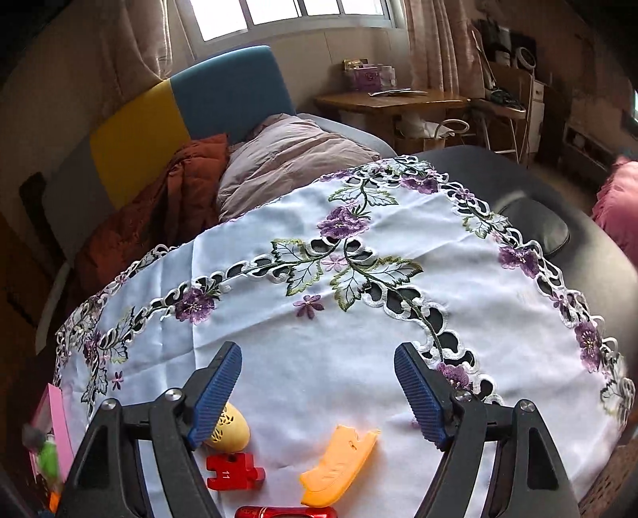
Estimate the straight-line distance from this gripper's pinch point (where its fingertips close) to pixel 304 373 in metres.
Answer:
0.083

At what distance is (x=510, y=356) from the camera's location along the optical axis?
0.514 ft

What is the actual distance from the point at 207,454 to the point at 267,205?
34.5 cm

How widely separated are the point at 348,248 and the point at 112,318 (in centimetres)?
37.9

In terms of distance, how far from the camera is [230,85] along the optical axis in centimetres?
60.4

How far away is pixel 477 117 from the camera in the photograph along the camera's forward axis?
0.996m

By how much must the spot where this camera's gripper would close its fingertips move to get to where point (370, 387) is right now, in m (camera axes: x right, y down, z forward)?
(0.041, 0.050, 0.049)

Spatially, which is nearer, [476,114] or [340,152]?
[340,152]

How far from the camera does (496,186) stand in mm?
309

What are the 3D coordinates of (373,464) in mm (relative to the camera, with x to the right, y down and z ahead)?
(40, 135, 136)

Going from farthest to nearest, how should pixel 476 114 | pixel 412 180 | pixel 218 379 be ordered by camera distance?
pixel 476 114
pixel 412 180
pixel 218 379

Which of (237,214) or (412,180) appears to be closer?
(412,180)

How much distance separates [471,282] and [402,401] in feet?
0.455

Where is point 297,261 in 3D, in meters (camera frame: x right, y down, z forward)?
(-0.023, -0.020, 0.283)

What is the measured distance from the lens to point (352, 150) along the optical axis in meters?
0.462

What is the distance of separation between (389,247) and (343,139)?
0.354m

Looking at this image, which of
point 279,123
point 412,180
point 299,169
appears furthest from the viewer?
point 279,123

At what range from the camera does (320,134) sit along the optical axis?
48.8 centimetres

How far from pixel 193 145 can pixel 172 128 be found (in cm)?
21.4

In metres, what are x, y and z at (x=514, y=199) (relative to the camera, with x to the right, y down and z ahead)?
(0.319, -0.128, 0.285)

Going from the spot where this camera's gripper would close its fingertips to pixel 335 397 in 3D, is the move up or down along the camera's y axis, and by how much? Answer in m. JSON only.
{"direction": "down", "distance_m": 0.059}

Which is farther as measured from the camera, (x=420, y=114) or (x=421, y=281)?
(x=420, y=114)

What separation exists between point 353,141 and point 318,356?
1.649 ft

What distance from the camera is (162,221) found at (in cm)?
51.0

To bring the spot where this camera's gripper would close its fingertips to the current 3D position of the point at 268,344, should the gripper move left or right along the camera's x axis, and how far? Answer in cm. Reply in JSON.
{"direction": "left", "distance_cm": 4.7}

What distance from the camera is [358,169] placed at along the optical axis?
390 millimetres

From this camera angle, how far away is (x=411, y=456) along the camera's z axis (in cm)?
13.3
